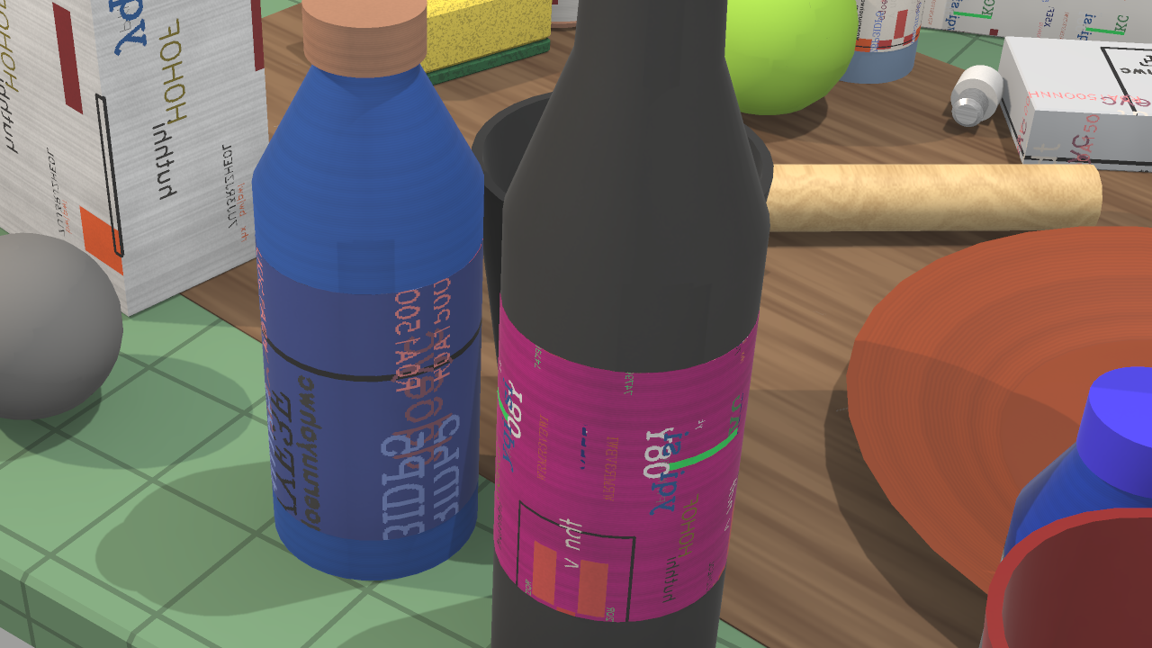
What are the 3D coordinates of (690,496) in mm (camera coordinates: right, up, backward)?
(27, -40, -408)

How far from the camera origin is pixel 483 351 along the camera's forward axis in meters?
0.581

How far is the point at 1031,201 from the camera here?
642mm

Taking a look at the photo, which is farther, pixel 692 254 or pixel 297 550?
pixel 297 550

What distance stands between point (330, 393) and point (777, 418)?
0.543 feet

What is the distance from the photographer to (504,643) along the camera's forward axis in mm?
451

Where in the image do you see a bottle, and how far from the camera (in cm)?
[371, 301], 43.6 cm

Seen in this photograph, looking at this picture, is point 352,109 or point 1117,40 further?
point 1117,40

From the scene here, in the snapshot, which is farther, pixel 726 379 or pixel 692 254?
pixel 726 379

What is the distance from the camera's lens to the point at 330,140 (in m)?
0.423

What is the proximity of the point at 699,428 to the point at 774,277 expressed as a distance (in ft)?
0.776

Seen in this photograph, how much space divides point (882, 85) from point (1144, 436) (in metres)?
0.406

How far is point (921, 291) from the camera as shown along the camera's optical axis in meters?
0.592

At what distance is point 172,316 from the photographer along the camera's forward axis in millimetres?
590

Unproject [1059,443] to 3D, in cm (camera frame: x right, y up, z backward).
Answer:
(15.1, -3.7, -54.8)

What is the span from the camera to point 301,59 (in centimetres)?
74.8

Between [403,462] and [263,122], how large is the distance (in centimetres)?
17.5

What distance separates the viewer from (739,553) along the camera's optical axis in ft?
1.657
